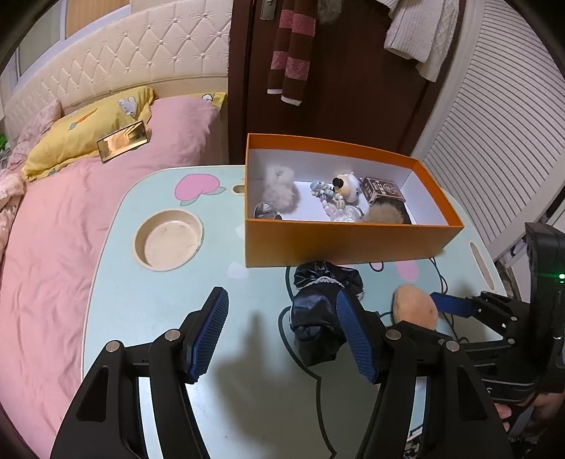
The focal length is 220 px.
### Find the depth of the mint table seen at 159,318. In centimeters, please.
15.3 centimeters

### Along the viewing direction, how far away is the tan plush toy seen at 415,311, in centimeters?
16.7 centimeters

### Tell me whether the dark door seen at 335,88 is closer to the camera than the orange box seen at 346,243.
No

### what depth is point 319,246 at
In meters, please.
0.177 meters

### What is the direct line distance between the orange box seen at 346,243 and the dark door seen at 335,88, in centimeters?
69.1 centimeters

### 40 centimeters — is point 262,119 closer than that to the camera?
No

